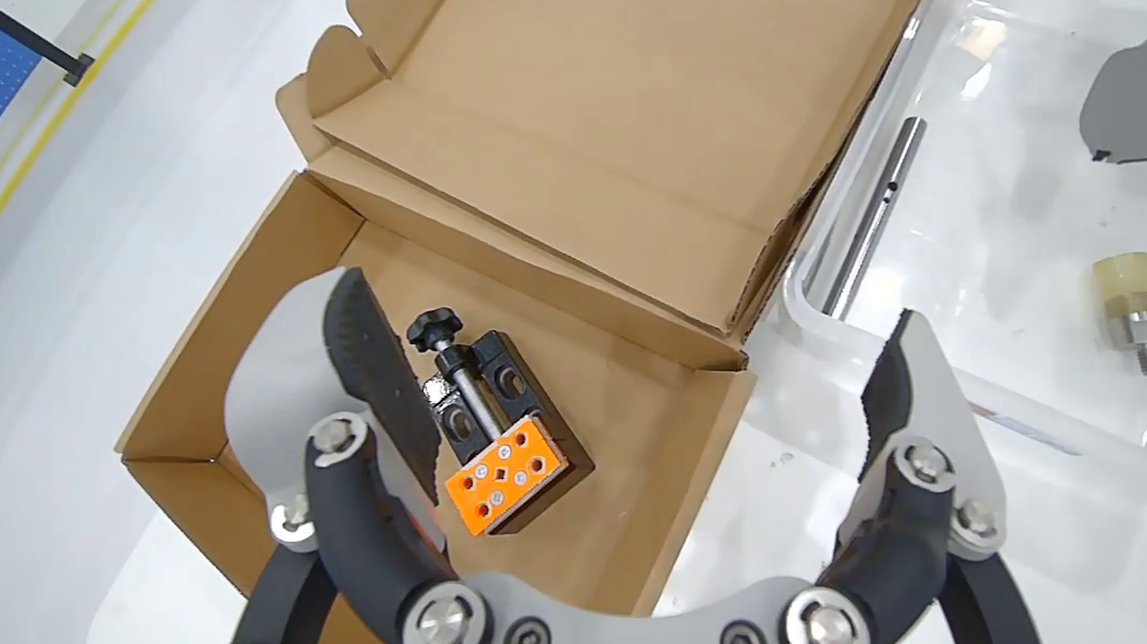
real length of the orange end block at (519, 466)?
Answer: 5.8 centimeters
Tell me if the orange end block at (519, 466) would slide into a 6 centimeters opening without touching the sides.
Answer: yes
